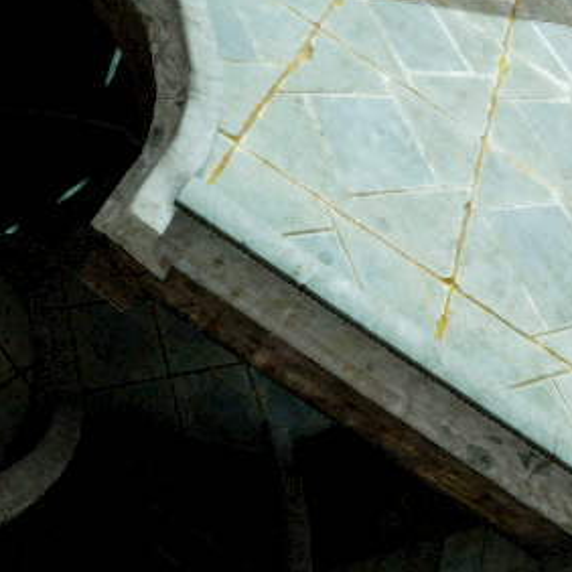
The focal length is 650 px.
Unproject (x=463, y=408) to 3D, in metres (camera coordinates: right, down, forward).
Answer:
(0.73, 0.48, 2.86)

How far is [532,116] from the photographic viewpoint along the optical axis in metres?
4.33

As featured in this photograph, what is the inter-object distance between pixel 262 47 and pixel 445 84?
1.32 metres

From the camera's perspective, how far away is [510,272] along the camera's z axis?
3435 mm

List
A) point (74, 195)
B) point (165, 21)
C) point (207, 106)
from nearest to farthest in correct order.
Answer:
point (207, 106)
point (165, 21)
point (74, 195)

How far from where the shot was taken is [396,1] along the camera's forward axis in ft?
14.1

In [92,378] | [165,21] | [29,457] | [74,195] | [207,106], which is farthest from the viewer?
[74,195]

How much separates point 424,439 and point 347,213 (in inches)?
41.1

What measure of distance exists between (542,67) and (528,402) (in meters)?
2.94

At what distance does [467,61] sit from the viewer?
4313 millimetres

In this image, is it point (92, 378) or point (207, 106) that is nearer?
point (207, 106)

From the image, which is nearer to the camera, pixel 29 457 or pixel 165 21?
pixel 165 21

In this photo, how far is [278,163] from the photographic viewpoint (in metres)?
3.05

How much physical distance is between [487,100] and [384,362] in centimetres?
224

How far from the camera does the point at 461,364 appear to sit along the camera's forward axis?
2.85 m

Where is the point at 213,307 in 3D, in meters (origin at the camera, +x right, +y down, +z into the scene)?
(-0.32, 0.07, 2.91)

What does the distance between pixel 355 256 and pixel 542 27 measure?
342cm

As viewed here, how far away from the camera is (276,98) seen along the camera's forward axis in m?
3.26

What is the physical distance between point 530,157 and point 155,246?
8.55 ft

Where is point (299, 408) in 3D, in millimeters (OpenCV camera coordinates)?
(127, 1317, 7777)

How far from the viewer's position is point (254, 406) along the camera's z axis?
296 inches

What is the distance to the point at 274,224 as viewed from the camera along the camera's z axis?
2862 mm
